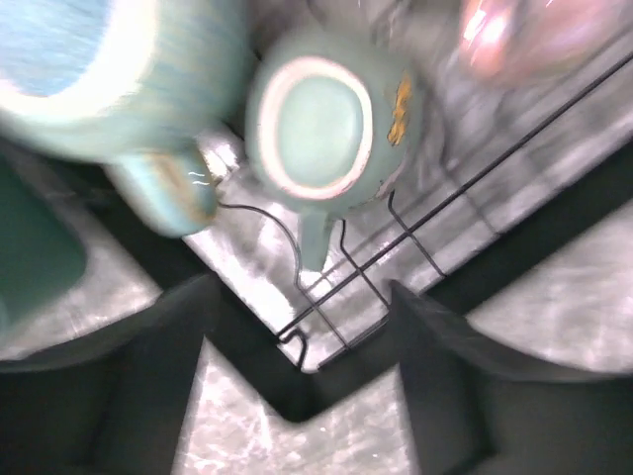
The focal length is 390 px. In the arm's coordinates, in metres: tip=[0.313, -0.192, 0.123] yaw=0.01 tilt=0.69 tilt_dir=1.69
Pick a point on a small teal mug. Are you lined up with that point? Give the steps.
Small teal mug: at (334, 106)
Going straight down, the gripper lands at: (309, 262)
Error right in the picture ≈ 0.012 m
Error up in the picture ≈ 0.067 m
Picture right, in the arm's axes = (cos(yaw), sin(yaw)) = (cos(0.01), sin(0.01)) = (1.000, 0.010)
Picture up, in the arm's axes = (-sin(yaw), cos(yaw)) = (-0.010, 1.000)
Move = error right * picture right + error up * picture up = 0.012 * (1.000, 0.010) + 0.067 * (-0.010, 1.000) = (0.011, 0.067) m
Goal = tip + move = (0.313, -0.192) + (0.011, 0.067) = (0.324, -0.125) m
Distance to move = sqrt(0.011^2 + 0.067^2) = 0.068 m
Lined up (within 0.02 m)? 0.068 >= 0.02, so no
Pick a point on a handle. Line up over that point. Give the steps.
Handle: at (168, 188)
Going straight down, the gripper lands at: (309, 262)
Error right in the picture ≈ -0.055 m
Error up in the picture ≈ 0.036 m
Picture right, in the arm's axes = (cos(yaw), sin(yaw)) = (cos(0.01), sin(0.01)) = (1.000, 0.010)
Picture up, in the arm's axes = (-sin(yaw), cos(yaw)) = (-0.010, 1.000)
Move = error right * picture right + error up * picture up = -0.055 * (1.000, 0.010) + 0.036 * (-0.010, 1.000) = (-0.055, 0.035) m
Goal = tip + move = (0.313, -0.192) + (-0.055, 0.035) = (0.258, -0.157) m
Distance to move = sqrt((-0.055)^2 + 0.035^2) = 0.065 m
Lined up already (within 0.02 m)? 0.065 >= 0.02, so no
